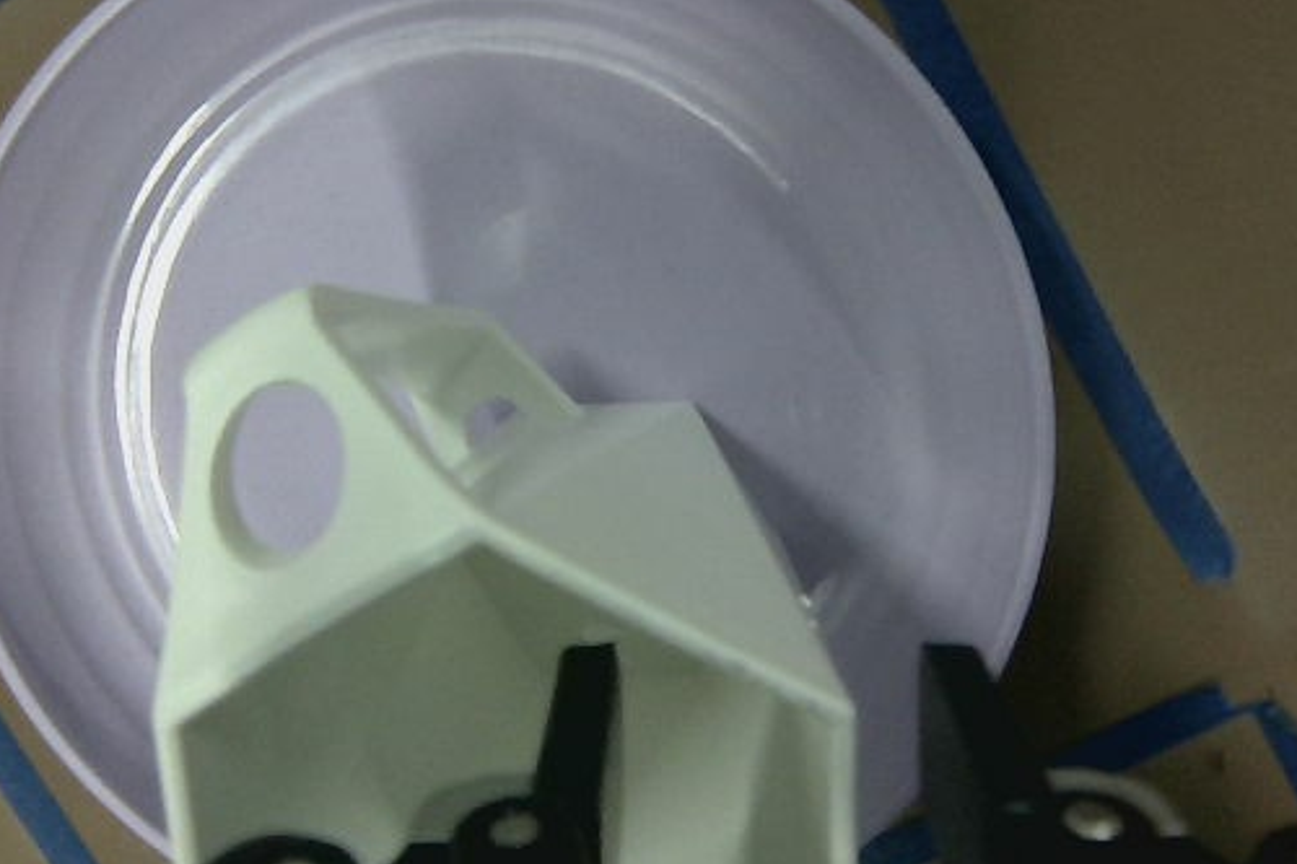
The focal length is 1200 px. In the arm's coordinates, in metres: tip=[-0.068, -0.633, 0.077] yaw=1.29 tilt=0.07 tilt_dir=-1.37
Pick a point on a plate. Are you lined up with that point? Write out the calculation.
Plate: at (546, 99)
Where the gripper would land: (782, 702)
Gap right in the picture ≈ -0.043 m
Gap up in the picture ≈ 0.080 m
Picture right, in the arm's axes = (cos(yaw), sin(yaw)) = (cos(1.29), sin(1.29)) = (0.277, 0.961)
Picture up, in the arm's axes = (-sin(yaw), cos(yaw)) = (-0.961, 0.277)
Move = gap right * picture right + gap up * picture up = -0.043 * (0.277, 0.961) + 0.080 * (-0.961, 0.277) = (-0.089, -0.019) m
New position = tip + move = (-0.068, -0.633) + (-0.089, -0.019) = (-0.157, -0.652) m
Distance to move = sqrt((-0.089)^2 + (-0.019)^2) = 0.091 m
Lined up (within 0.02 m)? 0.091 >= 0.02, so no
